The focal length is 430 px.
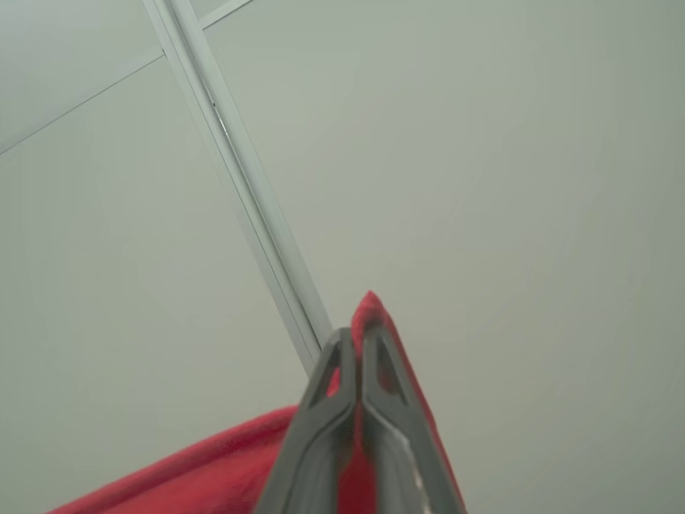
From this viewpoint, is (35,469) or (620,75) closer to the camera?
(620,75)

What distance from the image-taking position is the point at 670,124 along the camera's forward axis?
1.929 ft

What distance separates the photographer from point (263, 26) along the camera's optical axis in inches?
27.94

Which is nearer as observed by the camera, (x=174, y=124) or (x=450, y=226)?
(x=450, y=226)

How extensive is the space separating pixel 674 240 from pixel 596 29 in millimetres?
311

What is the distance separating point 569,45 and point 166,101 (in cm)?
61.3

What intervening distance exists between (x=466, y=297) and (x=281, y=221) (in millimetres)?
304

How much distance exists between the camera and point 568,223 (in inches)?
23.90

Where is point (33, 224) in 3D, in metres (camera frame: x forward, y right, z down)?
(0.771, -0.538, -0.055)

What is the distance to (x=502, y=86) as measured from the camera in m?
0.637

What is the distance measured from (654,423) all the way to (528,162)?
40.4cm

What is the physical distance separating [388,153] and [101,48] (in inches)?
20.38

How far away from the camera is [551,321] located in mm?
603

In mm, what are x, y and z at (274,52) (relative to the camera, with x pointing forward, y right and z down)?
(704, -105, -313)

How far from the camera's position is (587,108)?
0.612 metres

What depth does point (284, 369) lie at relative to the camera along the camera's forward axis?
673 mm

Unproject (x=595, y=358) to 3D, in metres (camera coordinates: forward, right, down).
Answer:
(0.588, 0.354, 0.142)

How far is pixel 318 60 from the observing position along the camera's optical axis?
69.0 cm

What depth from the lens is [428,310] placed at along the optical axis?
63.7 cm

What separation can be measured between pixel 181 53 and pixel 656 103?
70.5 cm
